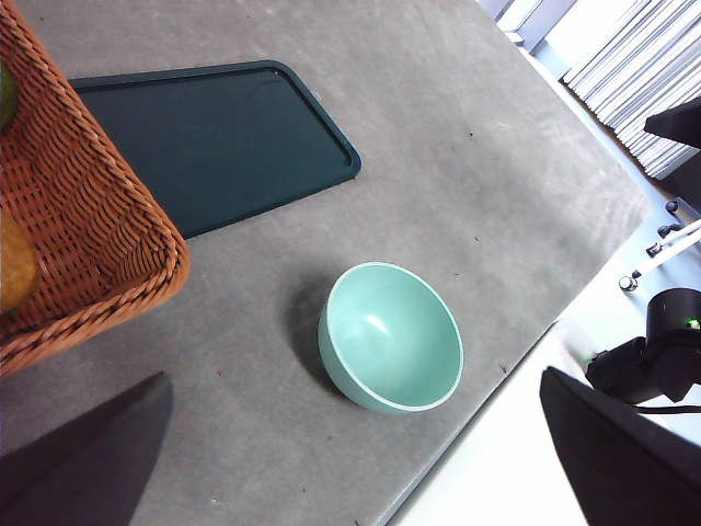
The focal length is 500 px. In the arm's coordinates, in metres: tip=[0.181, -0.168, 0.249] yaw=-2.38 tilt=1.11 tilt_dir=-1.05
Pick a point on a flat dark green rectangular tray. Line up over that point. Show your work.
Flat dark green rectangular tray: pixel (207, 143)
Going straight down, the gripper lands: below the picture
Gap right in the picture ≈ -0.054 m
Gap up in the picture ≈ 0.311 m
Picture right, in the arm's axes = (cos(yaw), sin(yaw)) = (cos(-2.38), sin(-2.38)) = (-0.724, -0.690)
Picture up, in the arm's axes = (-sin(yaw), cos(yaw)) = (0.690, -0.724)
Move = gap right * picture right + gap up * picture up = -0.054 * (-0.724, -0.690) + 0.311 * (0.690, -0.724) = (0.254, -0.188) m
New position = tip + move = (0.181, -0.168) + (0.254, -0.188) = (0.435, -0.356) m
Length of the move = sqrt(0.254^2 + (-0.188)^2) = 0.316 m
Already lined up (within 0.02 m)? 0.316 >= 0.02, so no
